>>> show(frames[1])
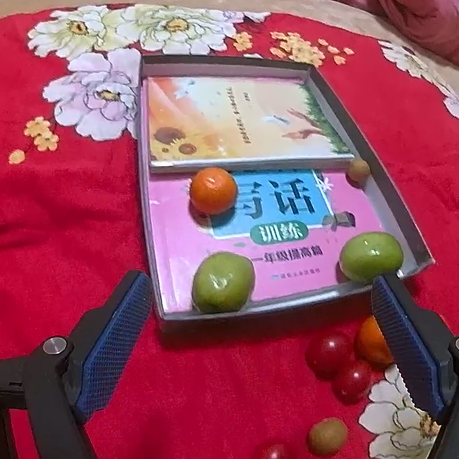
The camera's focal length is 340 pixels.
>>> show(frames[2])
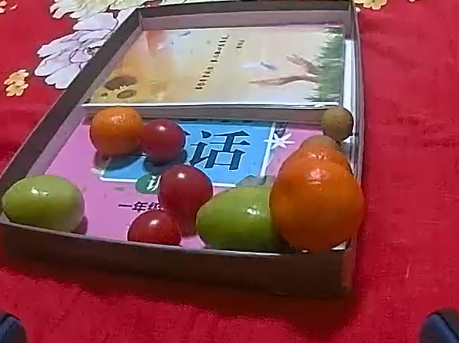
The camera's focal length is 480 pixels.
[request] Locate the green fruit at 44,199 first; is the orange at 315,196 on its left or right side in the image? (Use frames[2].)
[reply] right
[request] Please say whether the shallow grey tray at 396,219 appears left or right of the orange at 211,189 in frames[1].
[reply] right
